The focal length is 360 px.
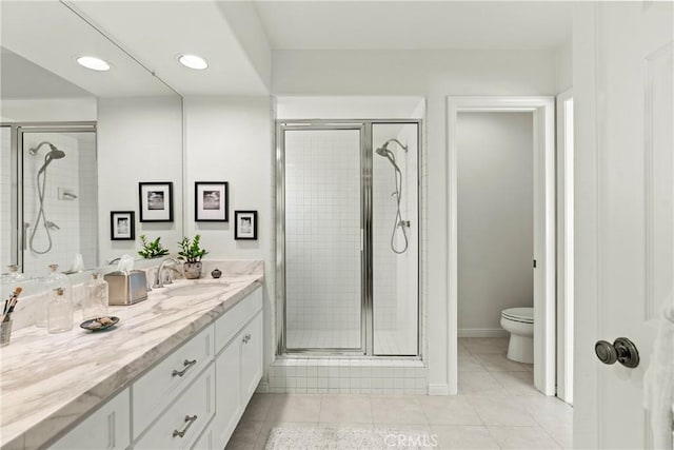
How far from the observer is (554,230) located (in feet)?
8.53

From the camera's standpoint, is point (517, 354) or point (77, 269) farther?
point (517, 354)

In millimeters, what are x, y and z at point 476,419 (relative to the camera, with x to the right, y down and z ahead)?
(880, 1229, 2295)

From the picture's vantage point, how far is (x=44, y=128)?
149 cm

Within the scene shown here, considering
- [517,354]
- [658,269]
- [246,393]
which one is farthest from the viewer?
[517,354]

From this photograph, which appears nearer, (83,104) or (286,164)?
(83,104)

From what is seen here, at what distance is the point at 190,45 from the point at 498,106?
2090 mm

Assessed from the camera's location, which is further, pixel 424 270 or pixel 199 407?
pixel 424 270

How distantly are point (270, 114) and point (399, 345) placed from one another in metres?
2.00

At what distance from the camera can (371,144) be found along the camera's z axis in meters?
2.82

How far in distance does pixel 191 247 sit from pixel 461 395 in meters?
2.21

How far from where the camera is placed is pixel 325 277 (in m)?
2.86

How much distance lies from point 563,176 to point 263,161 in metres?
2.11

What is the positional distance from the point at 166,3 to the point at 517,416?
298 cm

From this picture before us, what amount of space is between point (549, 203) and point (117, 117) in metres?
2.84

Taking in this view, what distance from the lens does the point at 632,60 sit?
790 mm

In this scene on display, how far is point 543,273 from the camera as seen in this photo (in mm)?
2609

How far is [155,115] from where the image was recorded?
94.3 inches

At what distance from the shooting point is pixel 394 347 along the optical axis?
9.25ft

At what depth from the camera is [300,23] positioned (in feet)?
7.75

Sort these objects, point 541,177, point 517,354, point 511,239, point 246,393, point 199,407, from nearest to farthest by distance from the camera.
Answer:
point 199,407
point 246,393
point 541,177
point 517,354
point 511,239

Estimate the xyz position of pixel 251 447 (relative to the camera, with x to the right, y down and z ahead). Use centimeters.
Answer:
(-47, 123, 201)

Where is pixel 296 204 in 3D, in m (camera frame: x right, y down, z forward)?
(-0.31, -0.16, 2.82)
